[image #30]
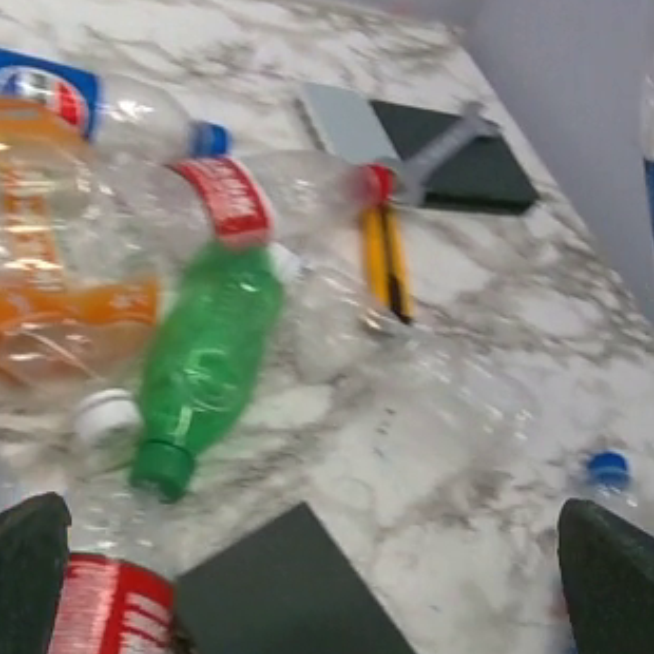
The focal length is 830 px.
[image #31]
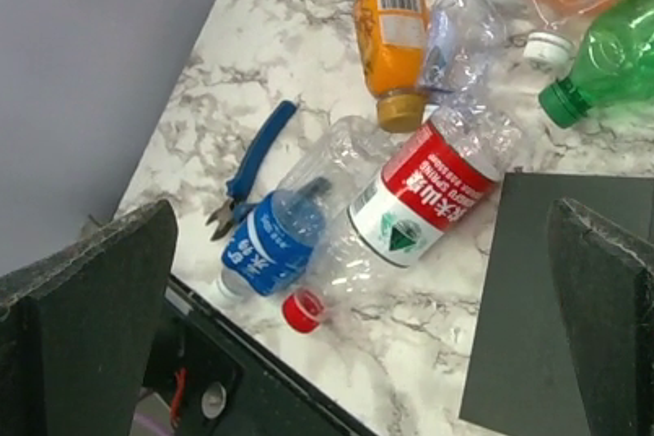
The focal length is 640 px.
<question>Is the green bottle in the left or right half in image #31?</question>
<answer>right</answer>
